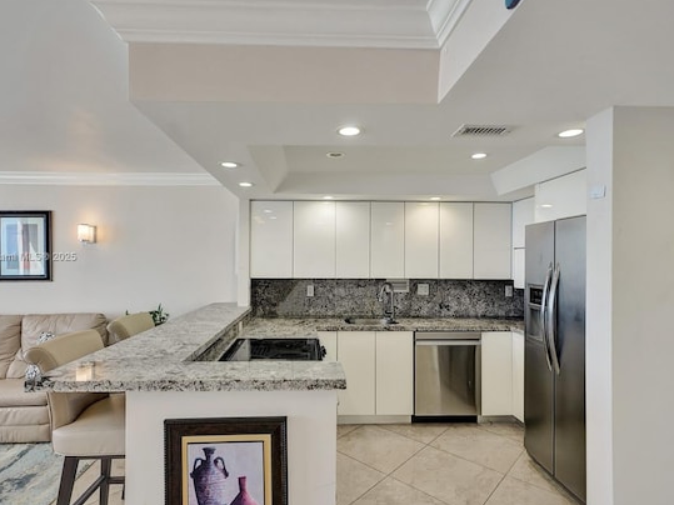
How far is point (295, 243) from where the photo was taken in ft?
12.3

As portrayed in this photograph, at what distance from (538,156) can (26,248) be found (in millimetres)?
4893

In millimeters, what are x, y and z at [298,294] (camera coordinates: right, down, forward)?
(-430, 456, 4031)

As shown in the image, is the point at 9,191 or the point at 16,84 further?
the point at 9,191

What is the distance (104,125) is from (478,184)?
3140mm

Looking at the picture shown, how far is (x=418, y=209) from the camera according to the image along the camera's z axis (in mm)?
3855

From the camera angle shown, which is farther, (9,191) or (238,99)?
(9,191)

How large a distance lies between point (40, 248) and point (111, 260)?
28.5 inches

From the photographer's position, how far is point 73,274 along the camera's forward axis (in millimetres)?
3799

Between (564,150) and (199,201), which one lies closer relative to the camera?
(564,150)

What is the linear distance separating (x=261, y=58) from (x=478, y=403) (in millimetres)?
3380

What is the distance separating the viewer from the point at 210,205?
3.97 m

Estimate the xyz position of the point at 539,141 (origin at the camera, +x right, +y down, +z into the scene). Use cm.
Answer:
(108, -59, 208)

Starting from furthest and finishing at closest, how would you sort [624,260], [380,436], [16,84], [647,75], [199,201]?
1. [199,201]
2. [380,436]
3. [16,84]
4. [624,260]
5. [647,75]

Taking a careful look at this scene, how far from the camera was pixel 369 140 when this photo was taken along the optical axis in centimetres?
194

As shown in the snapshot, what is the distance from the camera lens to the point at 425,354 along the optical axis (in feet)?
11.4

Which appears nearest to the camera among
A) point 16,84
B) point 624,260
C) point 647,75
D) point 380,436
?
point 647,75

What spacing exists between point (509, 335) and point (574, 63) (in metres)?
2.80

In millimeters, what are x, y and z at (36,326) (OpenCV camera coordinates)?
(-2955, 732, 3503)

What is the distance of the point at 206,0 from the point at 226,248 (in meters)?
2.91

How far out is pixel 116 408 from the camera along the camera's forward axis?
1713 millimetres

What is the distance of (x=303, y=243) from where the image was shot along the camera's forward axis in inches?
147

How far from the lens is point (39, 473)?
99.4 inches
